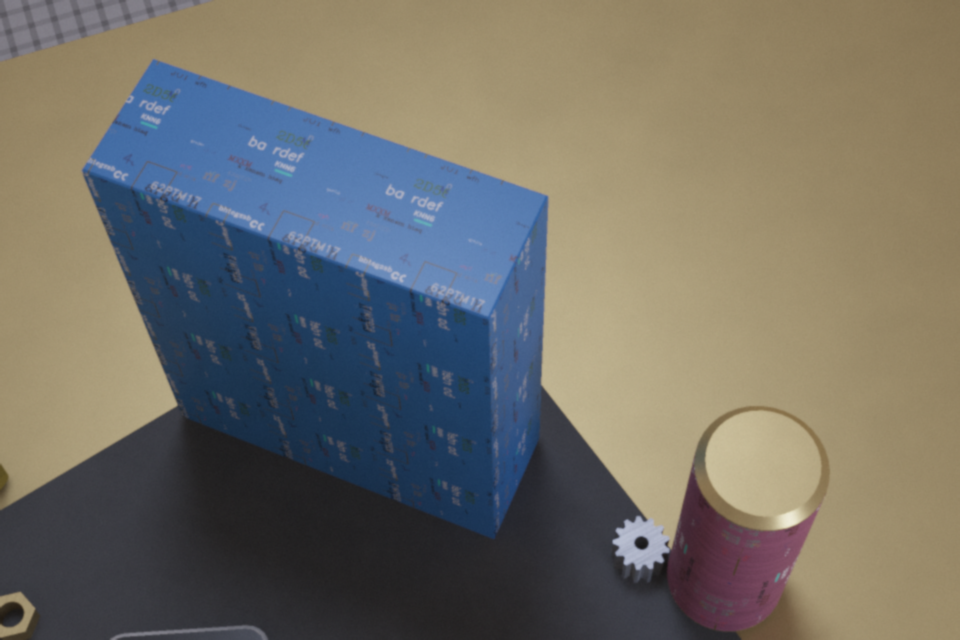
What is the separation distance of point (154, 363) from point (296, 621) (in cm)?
15.4

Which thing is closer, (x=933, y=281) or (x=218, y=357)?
(x=218, y=357)

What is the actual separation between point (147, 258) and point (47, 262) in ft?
0.688

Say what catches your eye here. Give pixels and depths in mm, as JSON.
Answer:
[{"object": "nut", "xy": [27, 621], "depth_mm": 745}, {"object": "can", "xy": [745, 516], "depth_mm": 633}]

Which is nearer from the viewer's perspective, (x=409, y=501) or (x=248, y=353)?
(x=248, y=353)

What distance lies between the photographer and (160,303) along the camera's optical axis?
2.270 feet

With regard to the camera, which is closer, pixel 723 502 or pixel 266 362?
pixel 723 502

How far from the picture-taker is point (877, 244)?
84.4 cm

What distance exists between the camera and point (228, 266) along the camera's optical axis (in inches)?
24.90

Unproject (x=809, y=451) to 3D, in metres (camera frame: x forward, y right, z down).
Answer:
(0.644, 0.129, 0.051)

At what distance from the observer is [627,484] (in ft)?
2.570

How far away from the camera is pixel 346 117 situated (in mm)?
888

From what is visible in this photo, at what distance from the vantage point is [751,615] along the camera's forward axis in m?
0.727

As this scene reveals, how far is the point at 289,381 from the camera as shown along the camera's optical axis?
2.320 feet

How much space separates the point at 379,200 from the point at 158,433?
249 millimetres

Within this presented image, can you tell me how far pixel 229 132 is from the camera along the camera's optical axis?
0.620 meters

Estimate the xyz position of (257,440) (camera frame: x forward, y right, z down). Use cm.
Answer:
(78.8, -10.7, 5.8)

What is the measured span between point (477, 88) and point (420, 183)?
298mm
